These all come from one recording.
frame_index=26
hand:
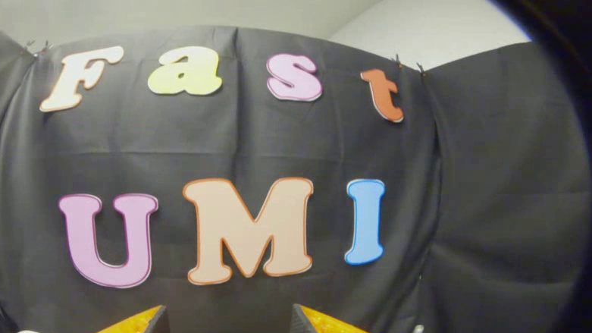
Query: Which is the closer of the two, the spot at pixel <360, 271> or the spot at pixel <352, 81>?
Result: The spot at pixel <360, 271>.
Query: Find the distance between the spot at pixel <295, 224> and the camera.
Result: 0.682 m.
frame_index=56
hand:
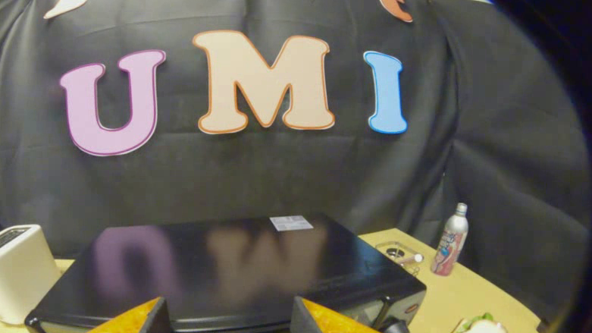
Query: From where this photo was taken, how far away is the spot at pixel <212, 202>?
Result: 0.587 m.
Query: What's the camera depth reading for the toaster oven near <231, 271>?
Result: 0.186 m.
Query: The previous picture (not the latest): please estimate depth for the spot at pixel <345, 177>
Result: 0.795 m.
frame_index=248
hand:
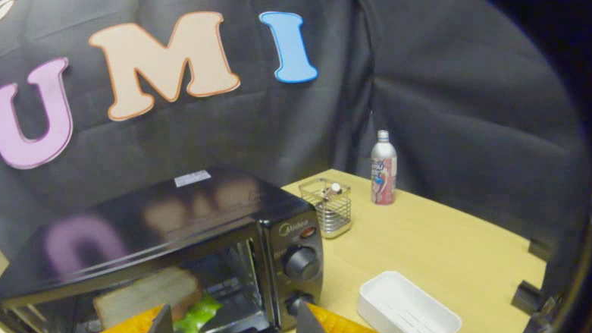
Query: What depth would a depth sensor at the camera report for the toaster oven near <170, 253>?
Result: 0.140 m.
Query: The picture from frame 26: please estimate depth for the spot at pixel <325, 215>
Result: 0.736 m.
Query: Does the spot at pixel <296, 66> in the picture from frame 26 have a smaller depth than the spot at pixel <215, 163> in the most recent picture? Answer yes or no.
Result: No.
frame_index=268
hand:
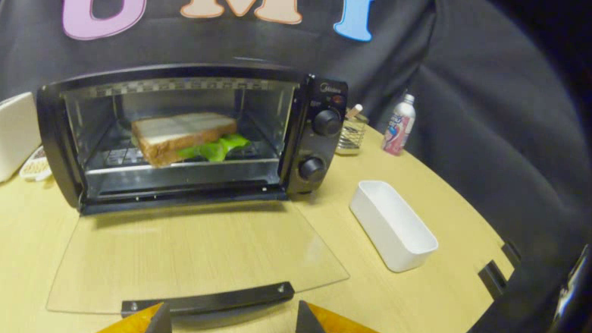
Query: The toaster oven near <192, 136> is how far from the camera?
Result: 0.247 m.
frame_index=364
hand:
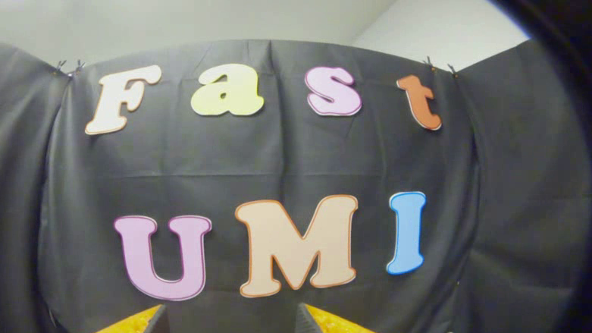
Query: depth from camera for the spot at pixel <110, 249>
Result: 0.528 m.
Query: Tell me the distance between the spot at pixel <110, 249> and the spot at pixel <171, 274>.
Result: 0.210 m.
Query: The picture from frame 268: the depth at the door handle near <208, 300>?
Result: 0.153 m.
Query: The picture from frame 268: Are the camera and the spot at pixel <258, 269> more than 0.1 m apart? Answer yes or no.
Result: Yes.
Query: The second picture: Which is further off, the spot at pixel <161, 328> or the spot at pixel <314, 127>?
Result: The spot at pixel <314, 127>.
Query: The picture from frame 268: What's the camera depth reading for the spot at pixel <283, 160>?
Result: 0.303 m.
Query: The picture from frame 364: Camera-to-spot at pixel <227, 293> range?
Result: 0.576 m.
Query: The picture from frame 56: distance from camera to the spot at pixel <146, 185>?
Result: 0.517 m.
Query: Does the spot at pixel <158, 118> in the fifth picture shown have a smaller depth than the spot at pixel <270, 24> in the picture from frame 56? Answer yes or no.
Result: No.
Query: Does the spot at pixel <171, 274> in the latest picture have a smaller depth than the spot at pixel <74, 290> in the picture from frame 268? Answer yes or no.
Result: No.
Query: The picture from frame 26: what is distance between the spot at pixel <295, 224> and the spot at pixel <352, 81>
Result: 0.673 m.
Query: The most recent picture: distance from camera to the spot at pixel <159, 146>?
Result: 0.651 m.
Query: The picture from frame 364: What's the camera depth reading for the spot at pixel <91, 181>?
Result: 0.572 m.
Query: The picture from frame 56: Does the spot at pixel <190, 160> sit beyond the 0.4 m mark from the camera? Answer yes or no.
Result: Yes.
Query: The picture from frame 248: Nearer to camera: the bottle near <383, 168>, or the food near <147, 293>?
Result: The food.
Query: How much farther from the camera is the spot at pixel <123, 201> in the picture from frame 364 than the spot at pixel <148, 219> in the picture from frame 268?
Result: 0.334 m.
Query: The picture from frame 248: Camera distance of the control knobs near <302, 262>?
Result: 0.189 m.
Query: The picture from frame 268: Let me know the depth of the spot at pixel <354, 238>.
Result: 0.309 m.
